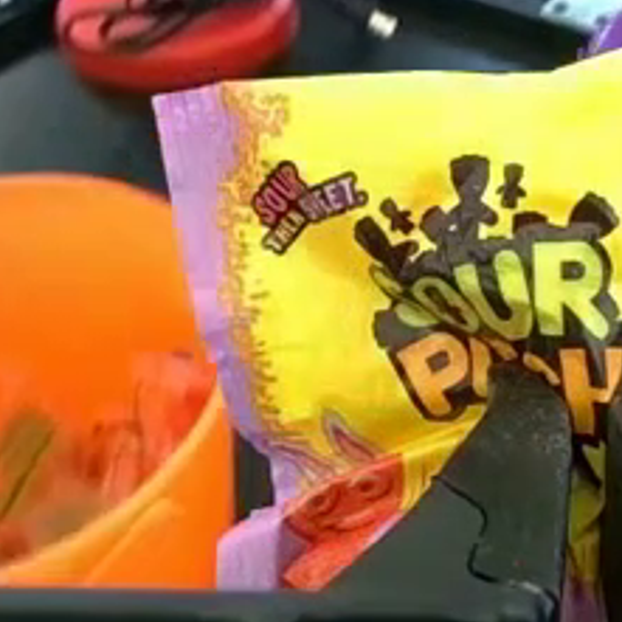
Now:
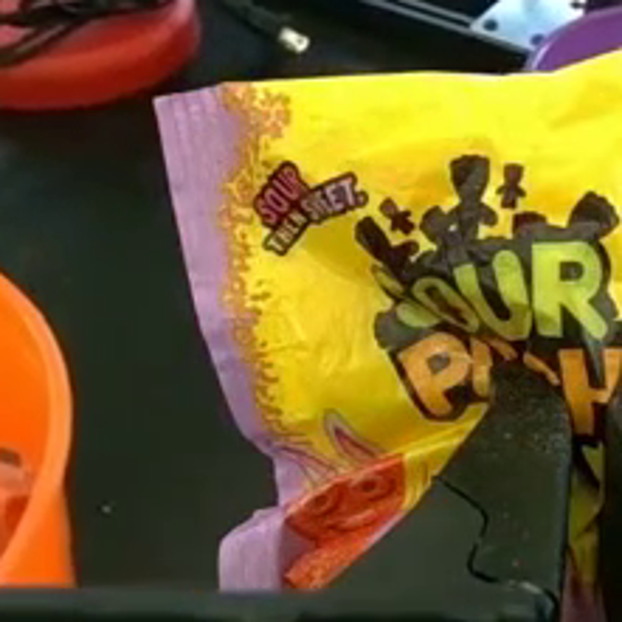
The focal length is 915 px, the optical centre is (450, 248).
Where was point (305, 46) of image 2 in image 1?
[391, 30]
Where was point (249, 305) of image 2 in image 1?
moved
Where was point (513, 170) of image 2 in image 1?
moved
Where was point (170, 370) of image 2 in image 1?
hidden
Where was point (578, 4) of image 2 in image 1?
out of view
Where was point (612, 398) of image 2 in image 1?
on the gripper
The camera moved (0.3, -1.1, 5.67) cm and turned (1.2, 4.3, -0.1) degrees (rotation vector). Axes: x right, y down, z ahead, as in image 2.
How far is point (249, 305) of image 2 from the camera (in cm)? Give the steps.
In image 1: it moved, so can't triangulate
Depth by eye ≈ 11.7 cm
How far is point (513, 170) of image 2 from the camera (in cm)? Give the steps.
In image 1: it moved, so can't triangulate
Depth by eye ≈ 11.0 cm
